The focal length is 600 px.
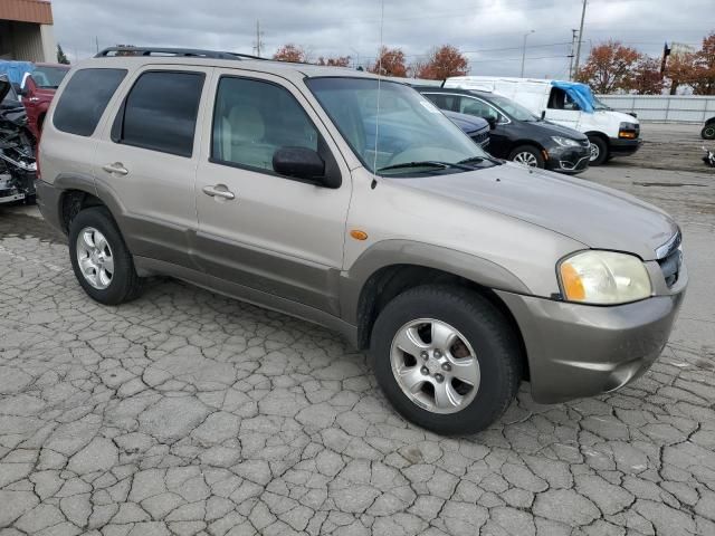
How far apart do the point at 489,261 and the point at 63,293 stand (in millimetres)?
3772

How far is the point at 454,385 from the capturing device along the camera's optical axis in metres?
2.99

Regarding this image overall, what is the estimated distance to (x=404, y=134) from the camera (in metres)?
3.65

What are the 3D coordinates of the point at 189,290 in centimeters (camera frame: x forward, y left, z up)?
(504, 141, -19)

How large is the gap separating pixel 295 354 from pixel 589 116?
41.5 ft

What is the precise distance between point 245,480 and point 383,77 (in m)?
2.75

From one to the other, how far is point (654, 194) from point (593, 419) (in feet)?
27.9

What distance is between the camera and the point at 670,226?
10.6ft

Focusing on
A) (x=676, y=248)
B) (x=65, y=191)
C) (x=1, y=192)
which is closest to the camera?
(x=676, y=248)

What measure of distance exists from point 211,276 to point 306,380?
3.01 feet

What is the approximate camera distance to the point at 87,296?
4.86 metres

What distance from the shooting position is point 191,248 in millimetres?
3822

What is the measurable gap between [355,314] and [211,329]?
4.90 feet

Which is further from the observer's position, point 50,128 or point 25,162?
point 25,162

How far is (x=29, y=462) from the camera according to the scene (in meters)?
2.74

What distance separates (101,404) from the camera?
128 inches

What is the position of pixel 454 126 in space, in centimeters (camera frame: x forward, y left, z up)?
(417, -67, 98)

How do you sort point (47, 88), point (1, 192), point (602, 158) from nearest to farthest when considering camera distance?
point (1, 192) < point (47, 88) < point (602, 158)

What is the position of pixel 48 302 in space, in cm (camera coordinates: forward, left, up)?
(473, 243, -27)

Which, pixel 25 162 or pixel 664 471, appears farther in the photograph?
pixel 25 162

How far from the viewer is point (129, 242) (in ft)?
13.8

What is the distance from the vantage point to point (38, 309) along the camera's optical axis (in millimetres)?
4566

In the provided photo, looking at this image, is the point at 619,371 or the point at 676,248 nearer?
the point at 619,371
